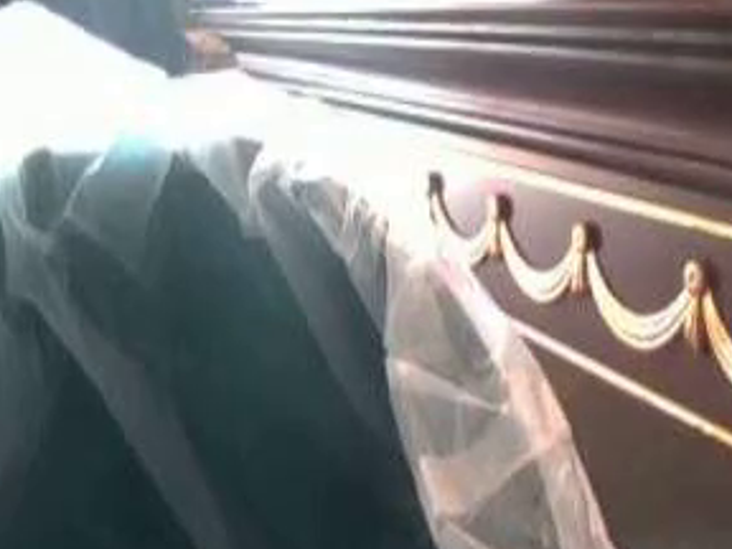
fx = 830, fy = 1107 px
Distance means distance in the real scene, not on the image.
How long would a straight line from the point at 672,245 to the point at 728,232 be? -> About 5 cm
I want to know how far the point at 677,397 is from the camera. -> About 51 cm
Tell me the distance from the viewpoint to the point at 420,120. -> About 77 cm
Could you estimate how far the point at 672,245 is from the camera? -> About 49 cm
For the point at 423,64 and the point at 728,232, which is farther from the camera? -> The point at 423,64
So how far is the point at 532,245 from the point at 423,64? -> About 17 cm
